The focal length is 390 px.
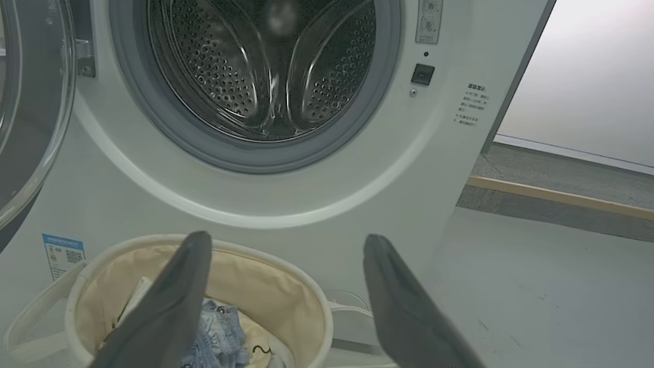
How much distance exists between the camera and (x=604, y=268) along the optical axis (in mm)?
1130

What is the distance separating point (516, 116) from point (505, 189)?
40.0 cm

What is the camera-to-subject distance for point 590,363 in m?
0.780

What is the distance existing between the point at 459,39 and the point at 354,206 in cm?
23.2

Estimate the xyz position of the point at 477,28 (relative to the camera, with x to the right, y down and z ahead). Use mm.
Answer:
(156, -162, 419)

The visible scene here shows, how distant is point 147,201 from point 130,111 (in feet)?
0.409

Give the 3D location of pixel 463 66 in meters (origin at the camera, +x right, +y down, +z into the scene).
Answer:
(0.149, -0.129, 0.439)

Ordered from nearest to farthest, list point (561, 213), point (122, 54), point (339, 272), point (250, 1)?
point (122, 54) < point (339, 272) < point (250, 1) < point (561, 213)

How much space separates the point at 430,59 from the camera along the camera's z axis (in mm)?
450

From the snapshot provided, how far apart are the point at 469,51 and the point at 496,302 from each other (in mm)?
659

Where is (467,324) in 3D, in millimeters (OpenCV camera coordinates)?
(288, 291, 804)

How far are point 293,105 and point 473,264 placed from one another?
0.610m

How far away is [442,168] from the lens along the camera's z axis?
49.4cm

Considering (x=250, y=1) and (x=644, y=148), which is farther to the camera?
(x=644, y=148)

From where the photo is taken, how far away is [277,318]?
55.0 centimetres

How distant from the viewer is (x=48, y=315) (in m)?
0.471

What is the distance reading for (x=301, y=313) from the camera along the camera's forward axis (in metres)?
0.512

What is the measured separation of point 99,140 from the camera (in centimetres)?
48.0

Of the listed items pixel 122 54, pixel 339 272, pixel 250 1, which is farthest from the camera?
pixel 250 1

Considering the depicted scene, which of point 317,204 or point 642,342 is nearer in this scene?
point 317,204

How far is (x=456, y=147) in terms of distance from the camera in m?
0.481

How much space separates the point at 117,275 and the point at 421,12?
0.484 metres

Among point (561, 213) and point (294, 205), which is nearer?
point (294, 205)
